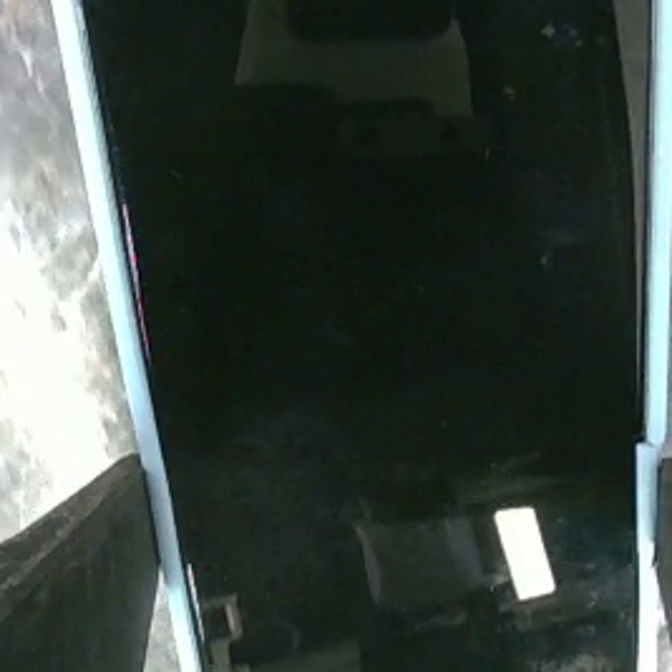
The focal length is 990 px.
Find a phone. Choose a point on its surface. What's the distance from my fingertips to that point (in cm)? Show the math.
Where the fingertips would meet: at (413, 482), depth ≈ 14.9 cm
Phone: at (383, 295), depth ≈ 14.0 cm
Forward = object depth - fingertip depth = 14.0 - 14.9 = -0.9 cm
Right of the fingertips ≈ -0.4 cm
Down from the fingertips ≈ -2.8 cm
Total distance = √(forward² + right² + down²) = √((-0.9)² + (-0.4)² + (-2.8)²) = 3.0 cm
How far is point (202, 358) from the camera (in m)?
0.141
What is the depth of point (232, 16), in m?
0.124
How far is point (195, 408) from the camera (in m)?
0.144
